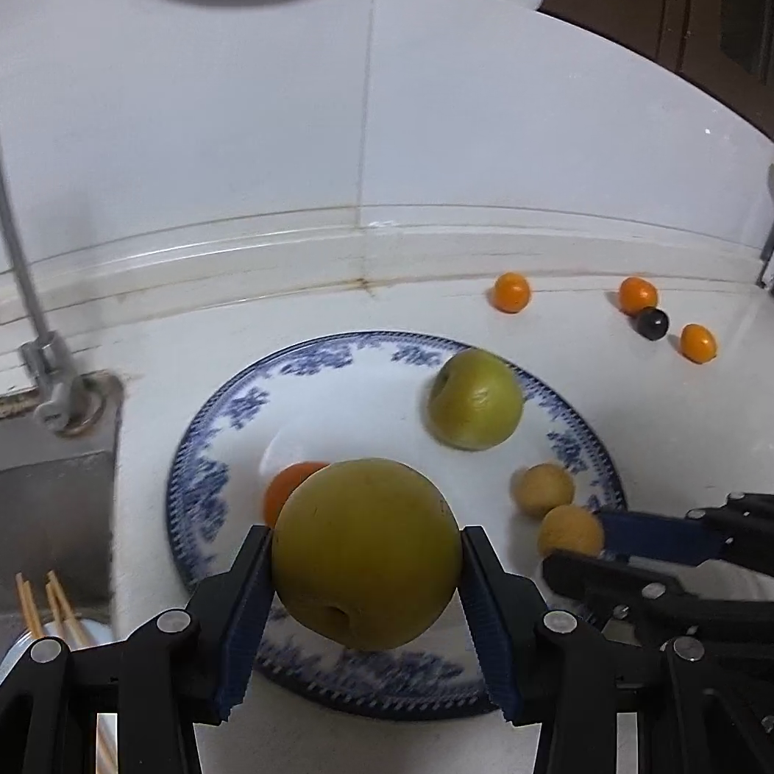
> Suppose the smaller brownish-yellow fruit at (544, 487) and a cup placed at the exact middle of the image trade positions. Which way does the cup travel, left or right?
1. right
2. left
1.
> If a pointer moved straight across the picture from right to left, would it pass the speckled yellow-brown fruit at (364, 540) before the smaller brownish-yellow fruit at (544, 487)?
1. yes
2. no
2.
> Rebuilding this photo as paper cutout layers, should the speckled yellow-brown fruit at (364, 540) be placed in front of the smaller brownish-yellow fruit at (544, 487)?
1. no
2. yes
2.
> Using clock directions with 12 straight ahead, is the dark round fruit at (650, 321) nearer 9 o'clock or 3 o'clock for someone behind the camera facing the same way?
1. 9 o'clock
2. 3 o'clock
2.
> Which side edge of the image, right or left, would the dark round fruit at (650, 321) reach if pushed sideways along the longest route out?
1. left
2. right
1.
